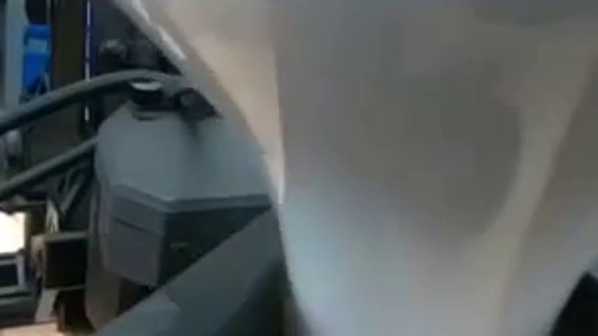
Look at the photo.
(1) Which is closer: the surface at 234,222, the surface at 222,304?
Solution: surface at 222,304
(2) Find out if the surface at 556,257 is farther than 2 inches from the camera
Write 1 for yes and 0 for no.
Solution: 1
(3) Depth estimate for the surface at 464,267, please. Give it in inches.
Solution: 3
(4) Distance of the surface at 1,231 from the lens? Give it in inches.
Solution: 23
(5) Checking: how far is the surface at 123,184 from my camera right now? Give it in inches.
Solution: 8
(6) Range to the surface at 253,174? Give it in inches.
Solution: 8
